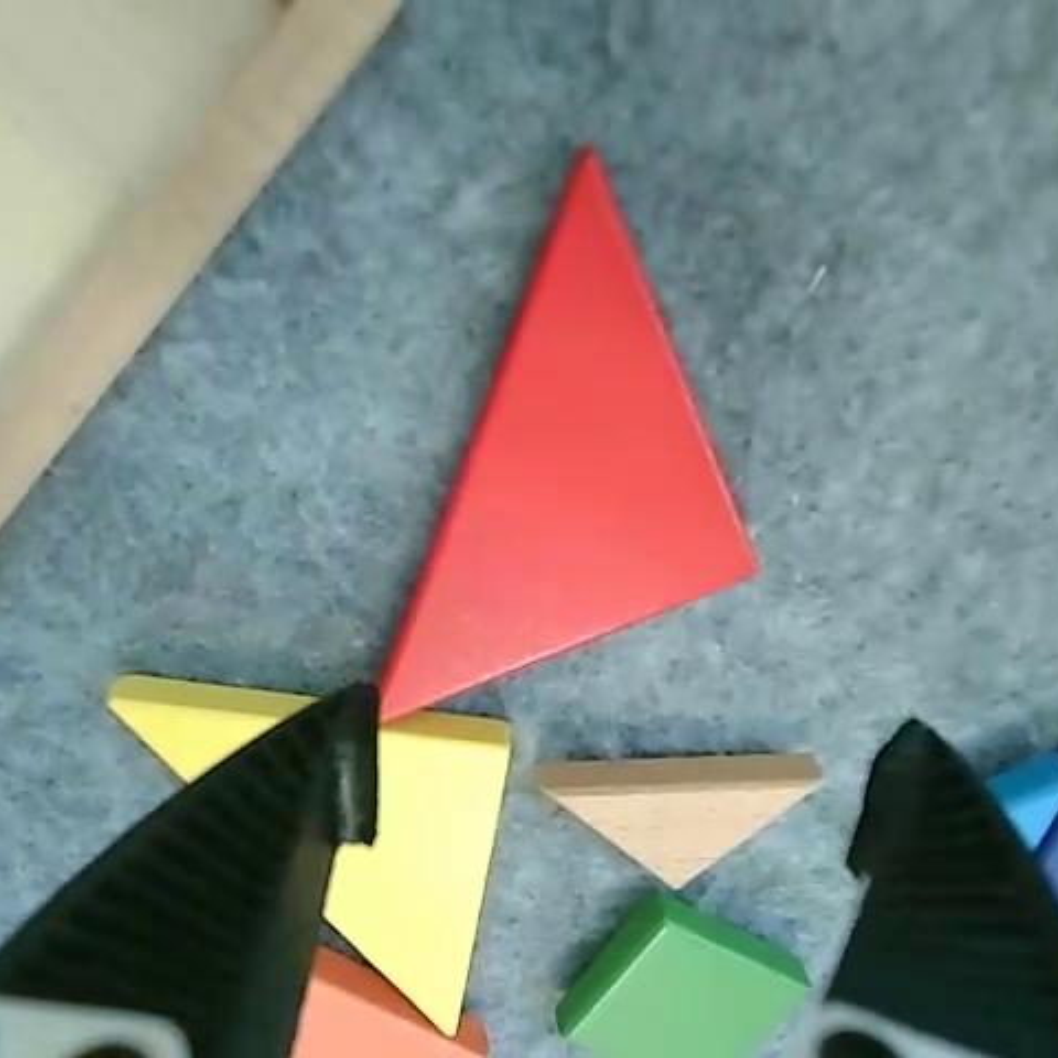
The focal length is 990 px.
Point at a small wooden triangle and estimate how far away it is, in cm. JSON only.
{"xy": [682, 801], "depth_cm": 17.1}
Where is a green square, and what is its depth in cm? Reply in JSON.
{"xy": [675, 979], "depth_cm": 18.8}
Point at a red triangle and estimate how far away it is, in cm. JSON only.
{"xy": [583, 472], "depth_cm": 15.0}
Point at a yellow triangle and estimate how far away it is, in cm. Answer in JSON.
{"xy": [406, 827], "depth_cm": 17.5}
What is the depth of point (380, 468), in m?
0.158
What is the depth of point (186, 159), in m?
0.133
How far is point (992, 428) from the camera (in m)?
0.155
